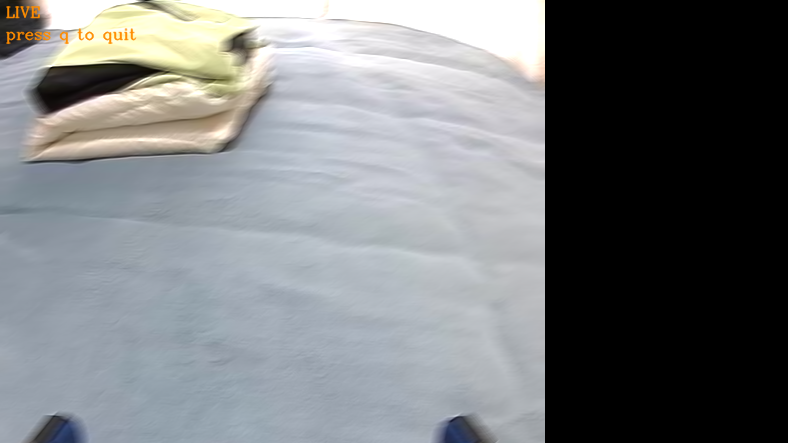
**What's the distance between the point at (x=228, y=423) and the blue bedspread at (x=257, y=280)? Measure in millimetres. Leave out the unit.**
128

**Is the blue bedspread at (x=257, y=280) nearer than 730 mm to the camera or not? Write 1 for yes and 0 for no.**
1

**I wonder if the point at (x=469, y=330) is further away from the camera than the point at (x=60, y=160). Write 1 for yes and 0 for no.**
0

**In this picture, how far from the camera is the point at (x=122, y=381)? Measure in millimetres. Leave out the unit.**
252

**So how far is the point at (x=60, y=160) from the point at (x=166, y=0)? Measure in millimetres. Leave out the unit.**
356

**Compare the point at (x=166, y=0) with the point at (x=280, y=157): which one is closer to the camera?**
point at (x=280, y=157)

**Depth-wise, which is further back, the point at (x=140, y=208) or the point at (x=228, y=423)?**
point at (x=140, y=208)

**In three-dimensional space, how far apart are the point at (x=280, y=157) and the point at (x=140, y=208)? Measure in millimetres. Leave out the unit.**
180

